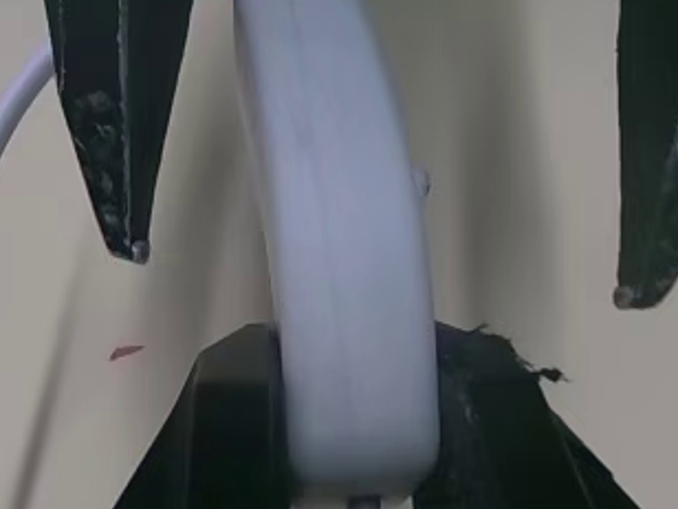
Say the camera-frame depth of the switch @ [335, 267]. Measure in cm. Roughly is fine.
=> 8 cm
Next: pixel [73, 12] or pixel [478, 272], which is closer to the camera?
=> Pixel [73, 12]
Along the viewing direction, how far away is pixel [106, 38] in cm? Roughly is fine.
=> 8 cm
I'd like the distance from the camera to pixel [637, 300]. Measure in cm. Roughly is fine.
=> 9 cm
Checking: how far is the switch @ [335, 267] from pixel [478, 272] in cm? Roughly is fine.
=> 11 cm
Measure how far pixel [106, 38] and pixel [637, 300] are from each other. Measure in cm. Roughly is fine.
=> 6 cm
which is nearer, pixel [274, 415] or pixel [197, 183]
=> Pixel [274, 415]
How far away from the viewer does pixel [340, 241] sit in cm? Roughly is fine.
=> 8 cm
